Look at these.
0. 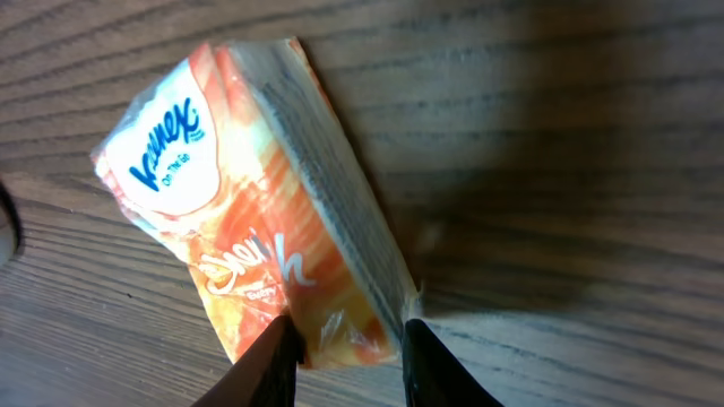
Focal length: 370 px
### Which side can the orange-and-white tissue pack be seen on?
Left.

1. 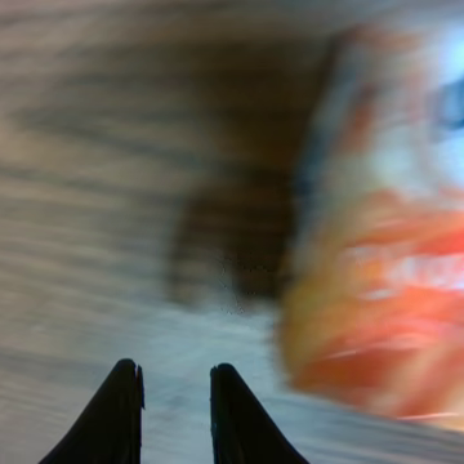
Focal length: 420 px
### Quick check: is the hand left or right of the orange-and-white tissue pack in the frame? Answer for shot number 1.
Left.

